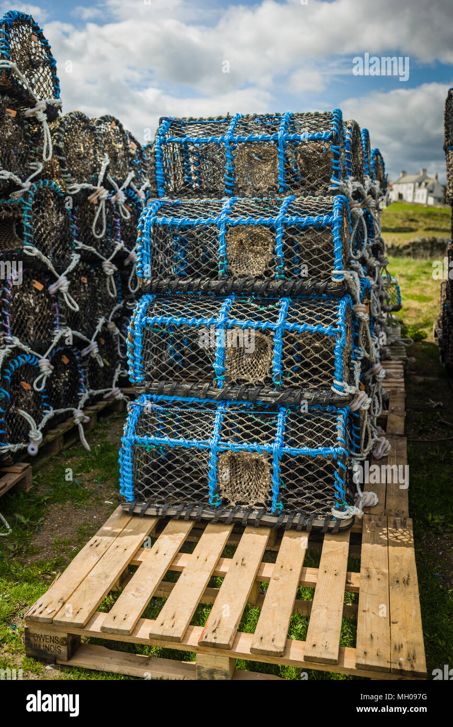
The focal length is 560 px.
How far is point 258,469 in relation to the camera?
9.19ft

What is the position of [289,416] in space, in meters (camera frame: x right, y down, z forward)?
(0.31, 0.26, 2.79)

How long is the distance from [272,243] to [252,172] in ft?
1.73

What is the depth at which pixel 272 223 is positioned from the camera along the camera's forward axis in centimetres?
274

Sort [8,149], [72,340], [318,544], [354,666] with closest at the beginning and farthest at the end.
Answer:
[354,666], [318,544], [8,149], [72,340]

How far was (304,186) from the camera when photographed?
312cm

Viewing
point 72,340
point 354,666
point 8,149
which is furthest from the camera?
point 72,340

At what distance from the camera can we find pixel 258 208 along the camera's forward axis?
114 inches

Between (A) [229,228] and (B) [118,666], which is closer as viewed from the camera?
(B) [118,666]

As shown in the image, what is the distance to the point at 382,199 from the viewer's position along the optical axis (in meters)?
5.25

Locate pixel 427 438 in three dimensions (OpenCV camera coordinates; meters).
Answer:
(1.56, 0.58, 4.35)

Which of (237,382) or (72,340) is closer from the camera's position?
(237,382)

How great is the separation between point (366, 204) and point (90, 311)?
2.20 metres

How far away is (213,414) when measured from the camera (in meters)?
2.88

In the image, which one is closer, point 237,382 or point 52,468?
point 237,382

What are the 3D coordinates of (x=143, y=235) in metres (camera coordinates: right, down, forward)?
(-0.43, -0.67, 2.91)

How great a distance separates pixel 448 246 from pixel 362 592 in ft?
14.0

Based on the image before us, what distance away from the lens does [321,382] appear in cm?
277

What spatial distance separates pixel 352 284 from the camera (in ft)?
8.96

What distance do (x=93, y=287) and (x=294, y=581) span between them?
2933 mm

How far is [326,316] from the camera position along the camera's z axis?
2.67m

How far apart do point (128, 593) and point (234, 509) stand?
0.69m

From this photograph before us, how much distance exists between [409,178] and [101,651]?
234ft
